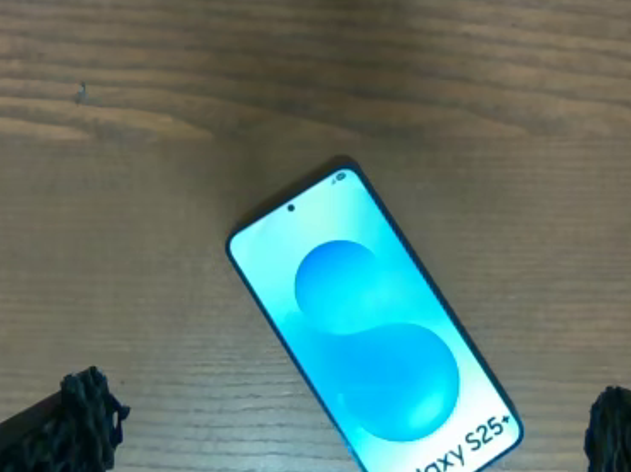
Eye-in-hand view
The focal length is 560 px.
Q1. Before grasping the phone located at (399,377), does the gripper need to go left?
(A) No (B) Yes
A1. (A)

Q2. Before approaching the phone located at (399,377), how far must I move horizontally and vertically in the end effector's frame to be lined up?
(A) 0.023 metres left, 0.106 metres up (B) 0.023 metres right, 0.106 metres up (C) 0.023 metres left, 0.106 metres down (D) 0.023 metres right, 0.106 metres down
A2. (D)

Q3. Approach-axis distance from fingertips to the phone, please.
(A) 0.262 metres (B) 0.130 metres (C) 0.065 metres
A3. (B)

